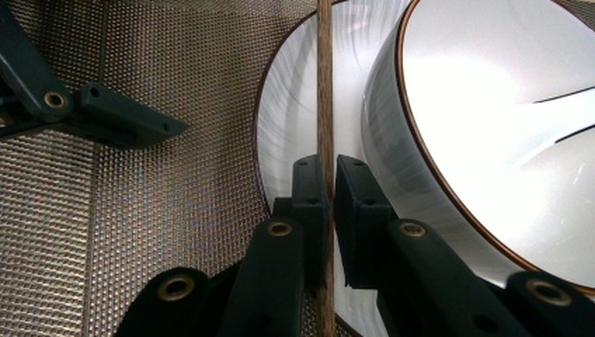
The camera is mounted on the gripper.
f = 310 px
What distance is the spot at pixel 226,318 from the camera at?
Approx. 1.9 inches
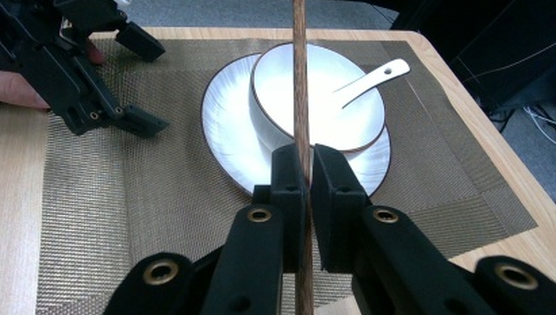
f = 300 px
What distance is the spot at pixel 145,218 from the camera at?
Approx. 8.8 inches
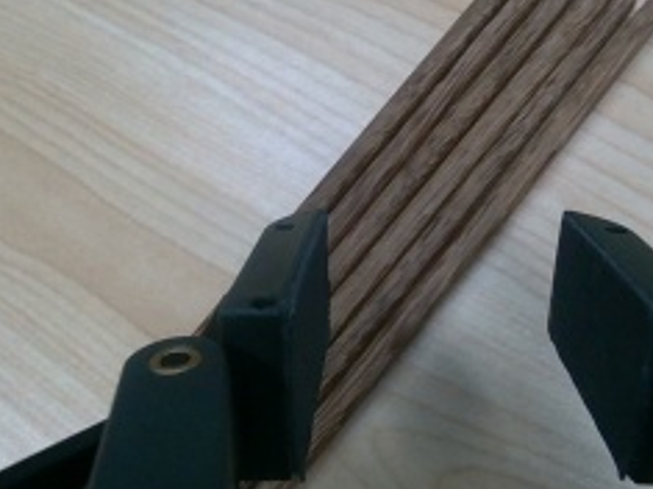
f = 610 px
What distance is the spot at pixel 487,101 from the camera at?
Approx. 6.1 inches
